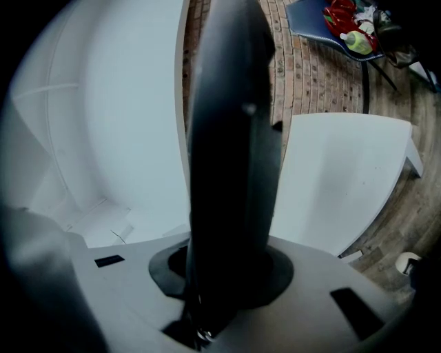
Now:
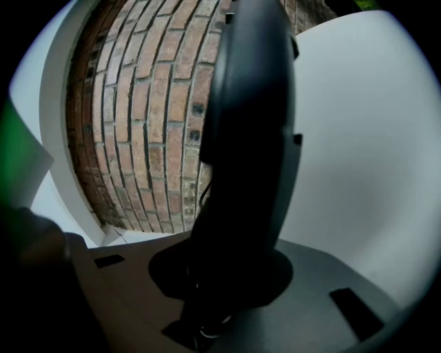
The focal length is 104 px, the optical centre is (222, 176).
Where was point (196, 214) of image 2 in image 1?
hidden
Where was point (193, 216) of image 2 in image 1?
hidden
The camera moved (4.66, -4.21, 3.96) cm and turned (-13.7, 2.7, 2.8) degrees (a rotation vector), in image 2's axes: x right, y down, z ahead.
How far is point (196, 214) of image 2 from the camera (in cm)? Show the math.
Match in image 1: hidden, so can't triangulate
Depth by eye ≈ 42.2 cm
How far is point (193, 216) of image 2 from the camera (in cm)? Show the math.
Match in image 1: hidden, so can't triangulate
Depth by eye ≈ 42.7 cm
